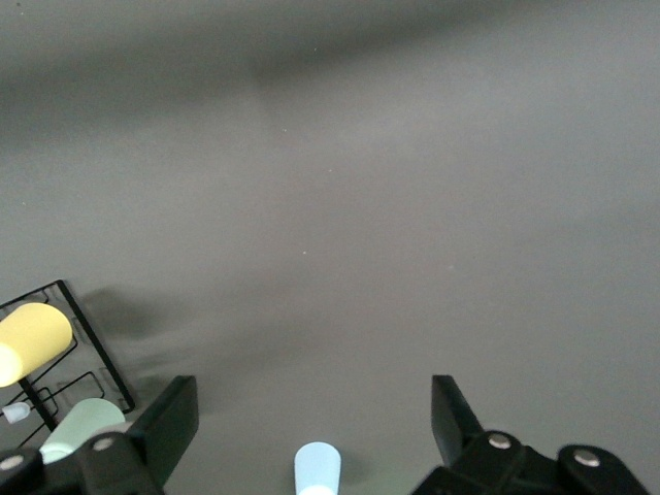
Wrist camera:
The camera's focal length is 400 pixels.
Measure the surface at [121, 68] to the surface at [452, 47], straight line. Roughly is fine.
around 43 cm
How far from the surface at [116, 423] is the surface at [189, 359]? Roughly is fine.
around 12 cm
please estimate depth for the surface at [121, 68]
Roughly is fine.
around 51 cm
Which one is less deep in the scene, the surface at [227, 377] or the surface at [452, 47]?
the surface at [452, 47]
Which one is farther, camera-wise: the surface at [116, 423] or the surface at [606, 315]?
the surface at [606, 315]
